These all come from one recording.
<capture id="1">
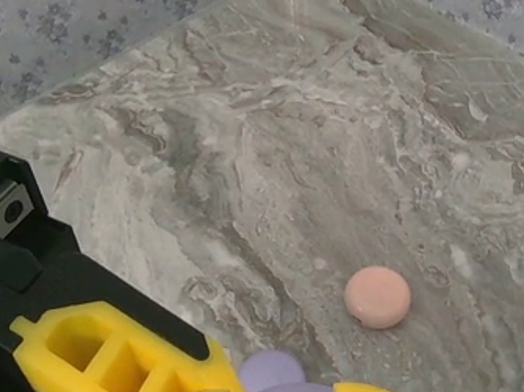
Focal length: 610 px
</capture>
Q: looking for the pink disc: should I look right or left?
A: Right
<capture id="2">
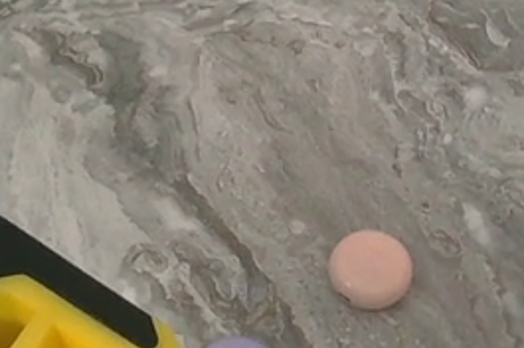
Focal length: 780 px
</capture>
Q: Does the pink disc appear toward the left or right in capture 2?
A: Right
